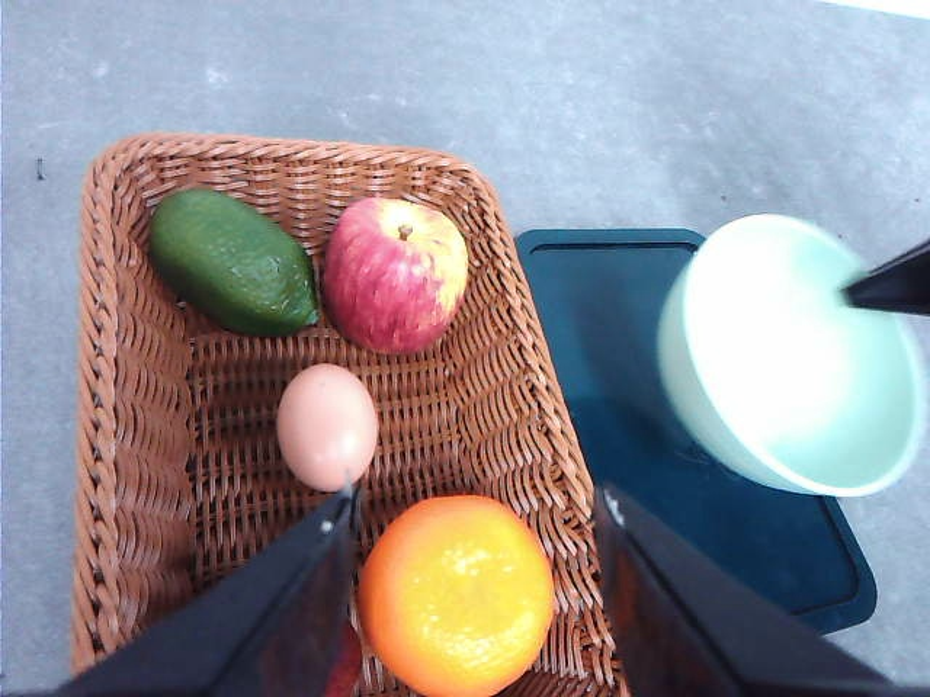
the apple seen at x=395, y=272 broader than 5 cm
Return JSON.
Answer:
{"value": true}
